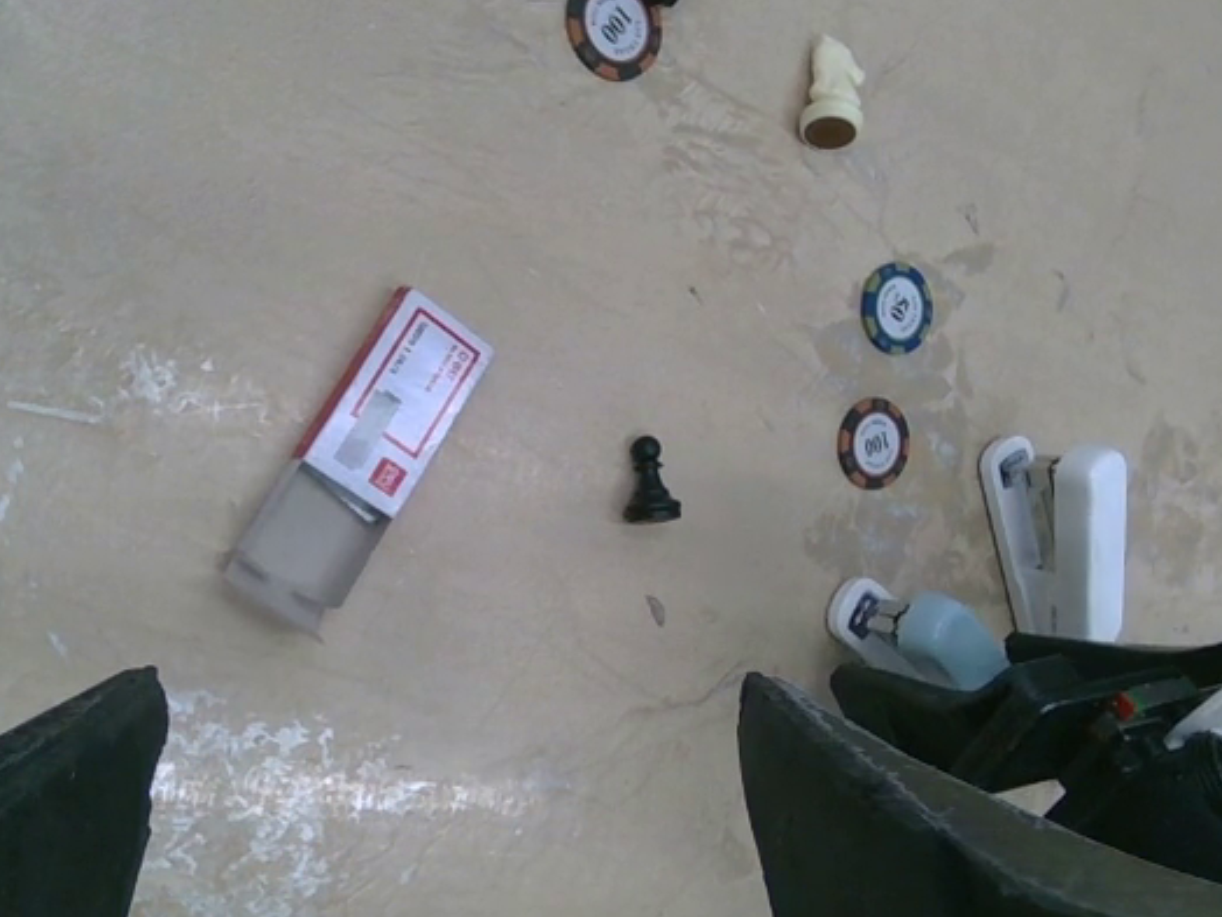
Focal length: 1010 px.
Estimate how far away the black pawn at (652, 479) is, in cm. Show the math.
Real size ≈ 3.2 cm
Endpoints: (652, 439), (652, 521)
Size in pixels = 521 - 439 = 82 px
Distance = focal length · real size / size in pixels = 1010 · 3.2 / 82 = 39.4 cm
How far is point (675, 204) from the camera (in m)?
0.384
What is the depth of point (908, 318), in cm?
43.7
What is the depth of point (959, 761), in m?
0.331
